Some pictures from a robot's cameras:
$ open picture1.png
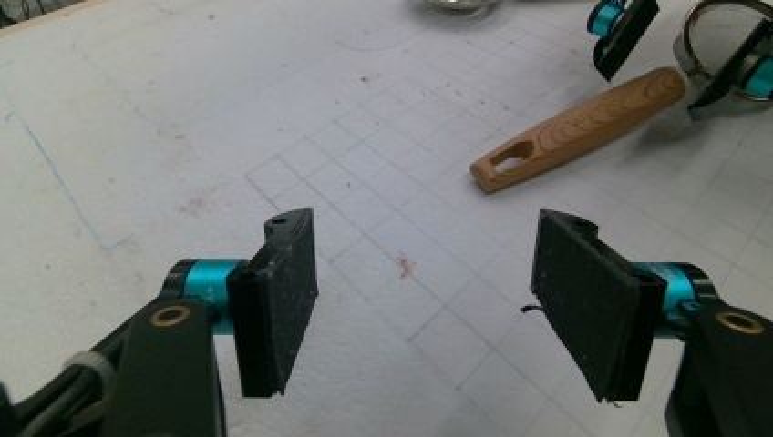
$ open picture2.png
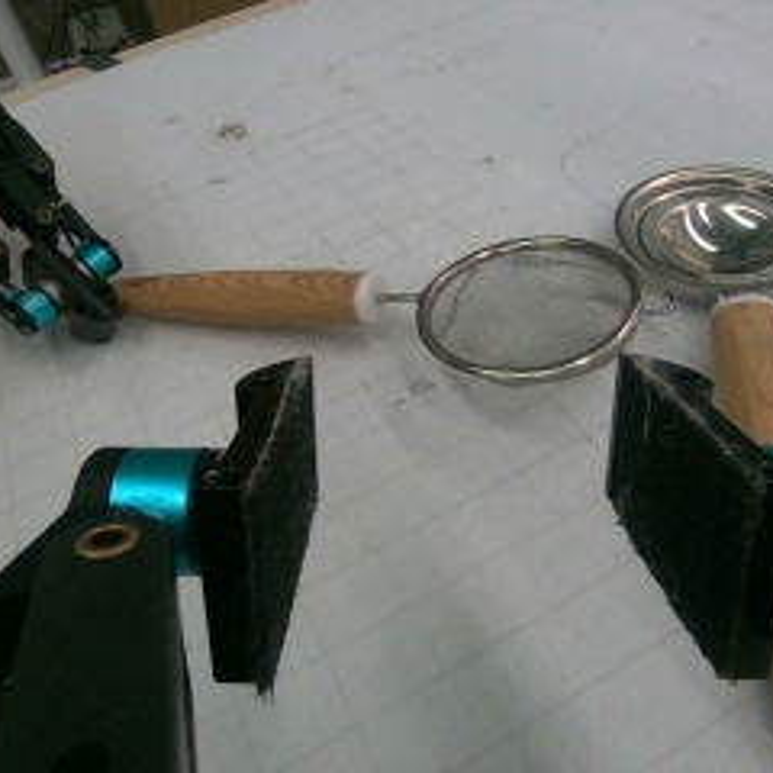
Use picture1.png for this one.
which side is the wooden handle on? right
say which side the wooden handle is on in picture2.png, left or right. left
